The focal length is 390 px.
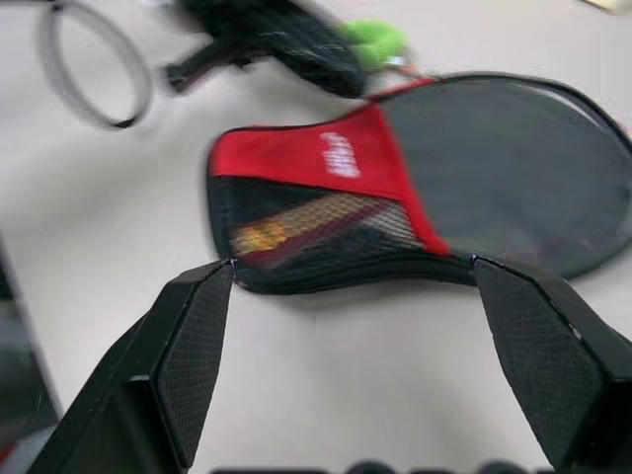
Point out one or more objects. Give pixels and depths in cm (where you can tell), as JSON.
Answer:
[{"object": "wooden paddle handle", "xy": [296, 218], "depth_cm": 23.5}, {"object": "green ring", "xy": [380, 39]}]

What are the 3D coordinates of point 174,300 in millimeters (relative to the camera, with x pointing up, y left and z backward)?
(-12, 26, -73)

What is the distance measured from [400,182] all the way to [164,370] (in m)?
0.206

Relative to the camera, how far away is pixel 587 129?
0.910ft

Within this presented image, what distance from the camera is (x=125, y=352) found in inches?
2.49

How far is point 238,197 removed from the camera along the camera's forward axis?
0.243 metres

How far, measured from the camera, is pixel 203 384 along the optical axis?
0.078m

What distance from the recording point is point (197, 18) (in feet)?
0.785

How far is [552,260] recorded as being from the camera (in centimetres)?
22.7

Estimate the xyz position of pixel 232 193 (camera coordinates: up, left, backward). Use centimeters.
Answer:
(2.8, 4.9, -24.5)

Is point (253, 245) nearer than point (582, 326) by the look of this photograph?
No

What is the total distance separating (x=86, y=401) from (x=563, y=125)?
0.328 metres

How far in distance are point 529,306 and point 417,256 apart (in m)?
0.143

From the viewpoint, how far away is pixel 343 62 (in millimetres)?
220

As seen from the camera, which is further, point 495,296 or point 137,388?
point 495,296

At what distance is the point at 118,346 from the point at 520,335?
3.07 inches

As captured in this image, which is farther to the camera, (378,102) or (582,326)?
(378,102)

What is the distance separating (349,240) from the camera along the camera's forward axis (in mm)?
227
